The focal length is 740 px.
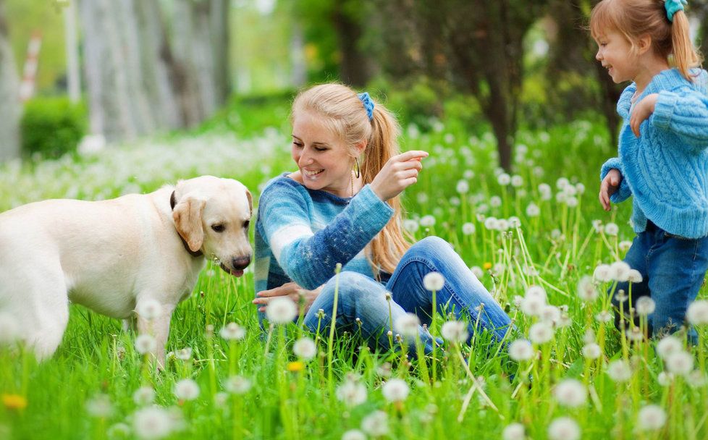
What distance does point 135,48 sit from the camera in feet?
60.7

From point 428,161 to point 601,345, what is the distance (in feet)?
17.5

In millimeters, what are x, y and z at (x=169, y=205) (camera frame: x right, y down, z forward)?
(-885, -71, 3523)

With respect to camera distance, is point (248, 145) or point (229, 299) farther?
point (248, 145)

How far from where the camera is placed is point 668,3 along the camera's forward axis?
293 centimetres

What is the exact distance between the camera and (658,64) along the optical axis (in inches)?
119

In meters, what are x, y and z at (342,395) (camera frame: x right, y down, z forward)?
(-0.04, 0.57, 2.38)

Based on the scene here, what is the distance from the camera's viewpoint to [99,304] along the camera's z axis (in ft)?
10.9

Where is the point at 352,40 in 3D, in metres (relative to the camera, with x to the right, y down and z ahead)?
(-0.04, -6.19, 25.33)

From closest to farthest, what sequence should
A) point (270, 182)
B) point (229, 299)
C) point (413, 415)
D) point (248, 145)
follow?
1. point (413, 415)
2. point (270, 182)
3. point (229, 299)
4. point (248, 145)

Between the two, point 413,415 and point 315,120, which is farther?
point 315,120

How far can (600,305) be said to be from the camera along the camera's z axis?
372 cm

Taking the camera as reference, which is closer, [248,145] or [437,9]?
[437,9]

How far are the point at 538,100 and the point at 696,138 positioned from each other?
6.92 m

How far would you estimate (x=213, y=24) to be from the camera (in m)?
27.4

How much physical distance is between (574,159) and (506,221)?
149 inches

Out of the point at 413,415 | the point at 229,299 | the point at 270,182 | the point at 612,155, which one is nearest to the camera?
the point at 413,415

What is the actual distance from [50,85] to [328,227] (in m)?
65.3

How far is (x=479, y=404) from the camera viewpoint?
2.57 meters

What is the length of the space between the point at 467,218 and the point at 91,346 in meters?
3.17

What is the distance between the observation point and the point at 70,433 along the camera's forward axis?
2.13 m

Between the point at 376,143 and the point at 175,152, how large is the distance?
10.2 m

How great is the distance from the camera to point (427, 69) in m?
8.49
